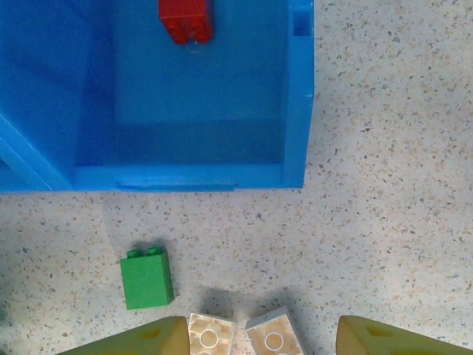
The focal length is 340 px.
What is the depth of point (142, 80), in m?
0.252
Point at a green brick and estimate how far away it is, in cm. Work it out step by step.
Position in the image: (146, 278)
Endpoints: (122, 280), (170, 274)
Span in pixels = sqrt((170 - 122)^2 + (280 - 274)^2) = 48 px
Physical span: about 3.5 cm
Depth = focal length * physical span / span in pixels = 340 * 3.5 / 48 = 24.8 cm
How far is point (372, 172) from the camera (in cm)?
24.7
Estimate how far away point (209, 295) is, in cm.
25.6
